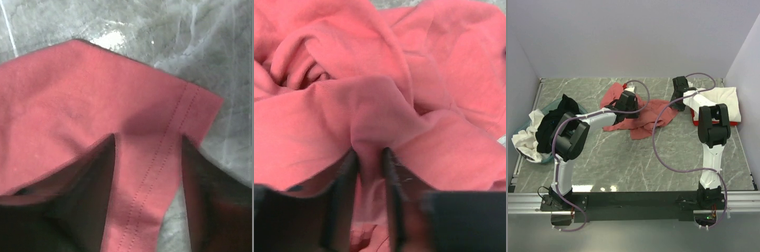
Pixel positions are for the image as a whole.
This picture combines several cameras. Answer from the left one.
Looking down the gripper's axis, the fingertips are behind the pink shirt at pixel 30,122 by 1.5 cm.
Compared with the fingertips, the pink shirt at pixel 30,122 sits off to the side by 6.8 cm to the left.
